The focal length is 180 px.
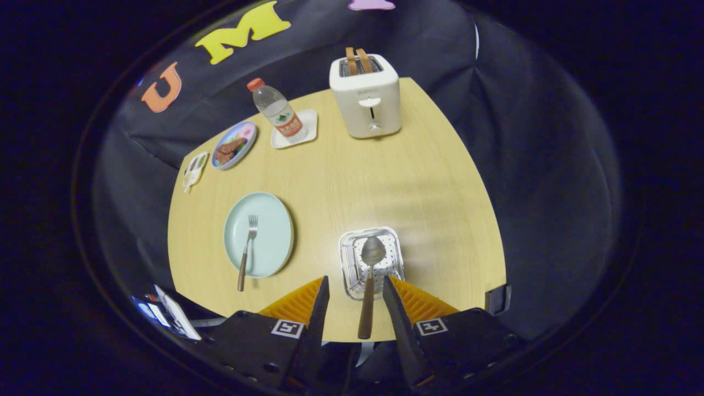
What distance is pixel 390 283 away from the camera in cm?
12.2

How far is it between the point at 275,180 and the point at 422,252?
0.366m

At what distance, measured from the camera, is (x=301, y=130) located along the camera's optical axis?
1.291ft

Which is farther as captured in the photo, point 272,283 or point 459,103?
point 459,103

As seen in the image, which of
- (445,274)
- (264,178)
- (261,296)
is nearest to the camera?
(445,274)

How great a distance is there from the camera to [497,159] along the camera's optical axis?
450 millimetres

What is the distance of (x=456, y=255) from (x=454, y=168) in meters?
0.204

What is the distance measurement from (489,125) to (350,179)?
588 millimetres

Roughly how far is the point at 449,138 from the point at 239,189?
0.559 metres

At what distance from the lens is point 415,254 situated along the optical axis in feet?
0.945

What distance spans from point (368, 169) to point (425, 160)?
124 millimetres

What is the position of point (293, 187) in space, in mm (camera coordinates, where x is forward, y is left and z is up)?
(374, 140, 33)

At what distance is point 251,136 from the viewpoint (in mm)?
433

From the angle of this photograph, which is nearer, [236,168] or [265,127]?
[236,168]

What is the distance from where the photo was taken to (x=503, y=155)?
1.416 ft

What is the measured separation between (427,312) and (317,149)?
0.413 metres

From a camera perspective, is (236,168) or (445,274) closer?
(445,274)

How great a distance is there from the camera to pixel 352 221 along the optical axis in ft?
1.077

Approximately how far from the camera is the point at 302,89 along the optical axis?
538mm

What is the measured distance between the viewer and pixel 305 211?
35.1 cm

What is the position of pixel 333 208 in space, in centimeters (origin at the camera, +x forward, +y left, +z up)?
(34.3, 4.6, -1.8)

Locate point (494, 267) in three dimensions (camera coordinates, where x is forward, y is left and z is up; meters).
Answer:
(0.245, -0.271, -0.151)

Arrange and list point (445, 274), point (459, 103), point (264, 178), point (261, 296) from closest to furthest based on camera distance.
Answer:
point (445, 274)
point (261, 296)
point (264, 178)
point (459, 103)
